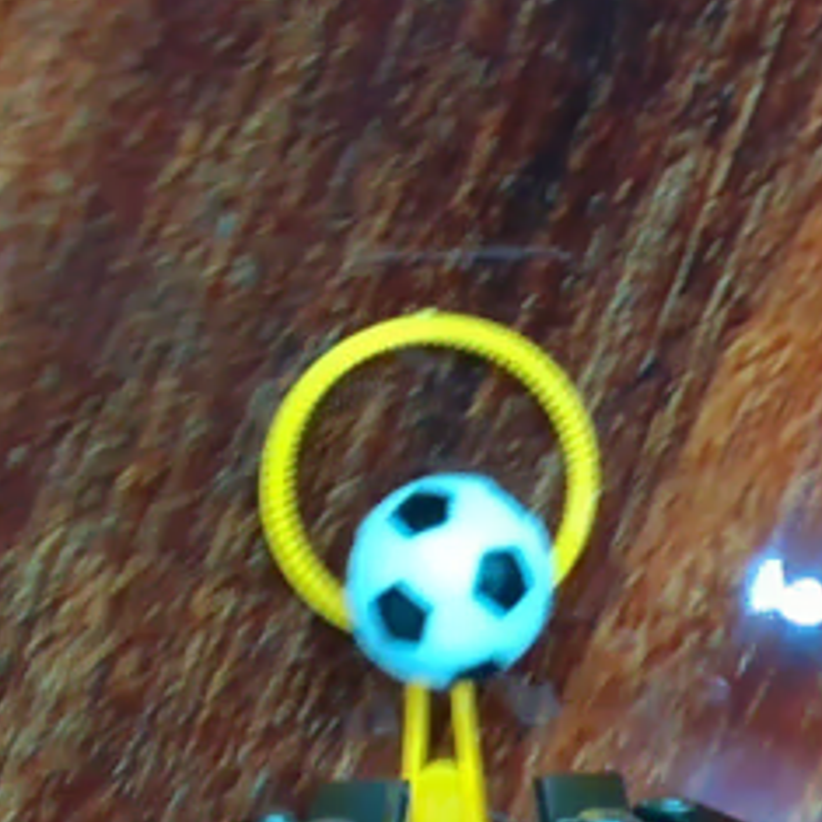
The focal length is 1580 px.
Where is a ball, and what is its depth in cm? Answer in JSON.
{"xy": [452, 582], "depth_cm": 25.3}
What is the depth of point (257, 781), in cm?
28.8
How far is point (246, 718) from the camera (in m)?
0.287
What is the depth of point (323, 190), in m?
0.282
